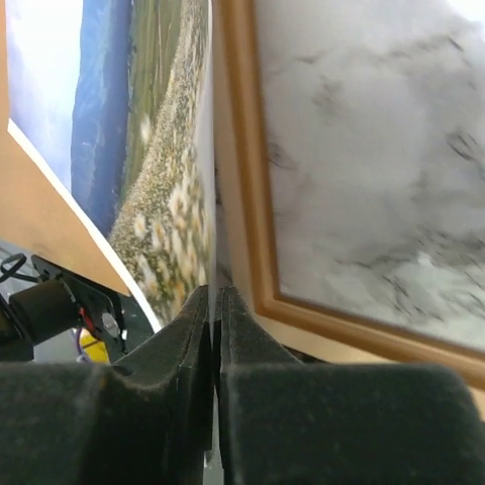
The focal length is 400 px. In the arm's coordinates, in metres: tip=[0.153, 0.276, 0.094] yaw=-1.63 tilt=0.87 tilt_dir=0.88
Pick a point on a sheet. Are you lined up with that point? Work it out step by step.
Sheet: pixel (162, 152)
Going straight down, the gripper lands at: (332, 237)
Offset right in the picture ≈ -0.121 m
Offset up in the picture ≈ 0.031 m
Picture right, in the arm's axes = (cos(yaw), sin(yaw)) = (cos(-1.63), sin(-1.63)) = (-0.059, -0.998)
Picture up, in the arm's axes = (-sin(yaw), cos(yaw)) = (0.998, -0.059)
Move = offset right × picture right + offset up × picture up = -0.121 × (-0.059, -0.998) + 0.031 × (0.998, -0.059) = (0.038, 0.119) m
New position = tip + move = (0.153, 0.276) + (0.038, 0.119) = (0.191, 0.395) m
Length of the move = √(0.038² + 0.119²) = 0.125 m
Lined up (within 0.02 m)? 0.125 ≥ 0.02, so no
